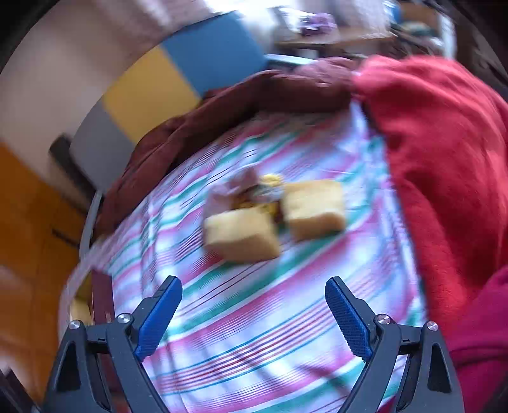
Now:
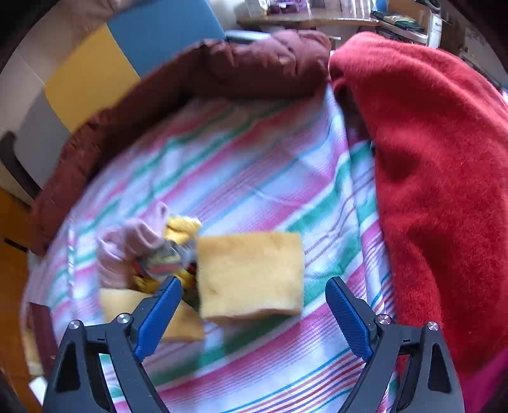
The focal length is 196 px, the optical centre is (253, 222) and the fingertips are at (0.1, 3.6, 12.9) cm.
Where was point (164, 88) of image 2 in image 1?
[239, 102]
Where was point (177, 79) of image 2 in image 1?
[247, 98]
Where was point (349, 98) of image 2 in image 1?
[369, 109]
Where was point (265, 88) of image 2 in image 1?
[312, 104]
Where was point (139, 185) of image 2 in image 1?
[225, 168]
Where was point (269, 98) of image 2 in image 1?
[314, 112]
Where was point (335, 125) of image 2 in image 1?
[360, 126]
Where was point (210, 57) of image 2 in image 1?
[271, 84]
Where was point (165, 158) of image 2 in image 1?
[245, 150]
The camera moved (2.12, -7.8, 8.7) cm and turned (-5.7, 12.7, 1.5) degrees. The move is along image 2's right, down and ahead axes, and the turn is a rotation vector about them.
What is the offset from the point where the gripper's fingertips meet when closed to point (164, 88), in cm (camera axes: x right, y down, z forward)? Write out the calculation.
Same point in image 1: (239, 102)
Lens distortion: too large to triangulate
Depth by eye ≈ 20.3 cm
Right of the camera ≈ -12.3 cm
Down from the camera ≈ -18.7 cm
From the fingertips = (right, down, depth) - fingertips = (-12.3, -18.7, 20.3) - (0.1, 3.6, 12.9) = (-12.4, -22.3, 7.4) cm
Would closing now pinch that exact spot? no
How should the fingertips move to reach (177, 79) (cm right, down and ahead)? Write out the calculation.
Same point in image 1: (247, 98)
Lens distortion: too large to triangulate
Depth by eye ≈ 19.7 cm
Right of the camera ≈ -10.3 cm
Down from the camera ≈ -19.4 cm
From the fingertips = (right, down, depth) - fingertips = (-10.3, -19.4, 19.7) - (0.1, 3.6, 12.9) = (-10.4, -23.0, 6.8) cm
Would closing now pinch that exact spot? no
